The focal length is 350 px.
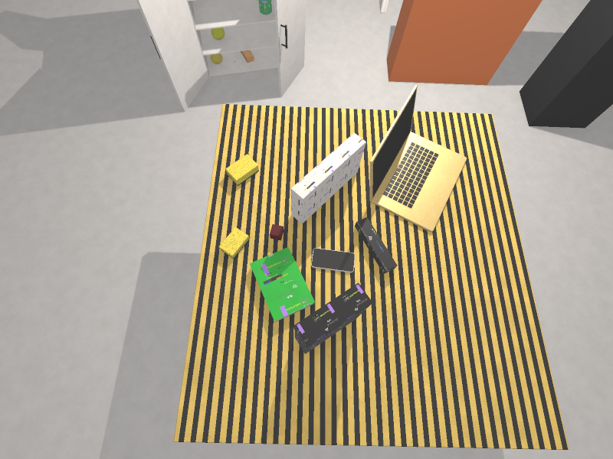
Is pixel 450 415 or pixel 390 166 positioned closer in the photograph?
pixel 450 415

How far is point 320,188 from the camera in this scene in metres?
1.108

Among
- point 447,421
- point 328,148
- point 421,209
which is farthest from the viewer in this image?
point 328,148

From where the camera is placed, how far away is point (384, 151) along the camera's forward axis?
113.5cm

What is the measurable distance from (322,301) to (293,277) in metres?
0.121

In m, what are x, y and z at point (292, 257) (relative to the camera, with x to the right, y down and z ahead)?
(-0.046, 0.090, 1.140)

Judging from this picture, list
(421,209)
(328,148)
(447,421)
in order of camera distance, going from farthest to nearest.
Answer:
(328,148) → (421,209) → (447,421)

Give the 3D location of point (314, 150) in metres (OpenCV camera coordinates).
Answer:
(0.030, -0.300, 1.341)

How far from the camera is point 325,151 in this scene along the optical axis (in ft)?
4.394

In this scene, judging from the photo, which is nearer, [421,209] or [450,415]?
[450,415]

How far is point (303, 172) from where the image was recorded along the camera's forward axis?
1301 mm

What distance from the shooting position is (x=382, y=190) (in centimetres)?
126.8

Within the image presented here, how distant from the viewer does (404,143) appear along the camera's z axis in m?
1.350

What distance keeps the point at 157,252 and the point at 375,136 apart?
4.047 feet

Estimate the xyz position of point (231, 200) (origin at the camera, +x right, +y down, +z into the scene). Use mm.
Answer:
(-265, -101, 1248)

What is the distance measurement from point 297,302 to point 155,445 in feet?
3.339

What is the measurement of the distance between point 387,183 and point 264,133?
1.649 feet

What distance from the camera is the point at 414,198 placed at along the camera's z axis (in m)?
1.258

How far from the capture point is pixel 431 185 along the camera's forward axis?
1282 millimetres

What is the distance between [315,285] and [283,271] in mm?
112

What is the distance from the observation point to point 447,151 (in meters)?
1.341

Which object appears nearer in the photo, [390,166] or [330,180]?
[330,180]

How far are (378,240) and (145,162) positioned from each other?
1517 millimetres
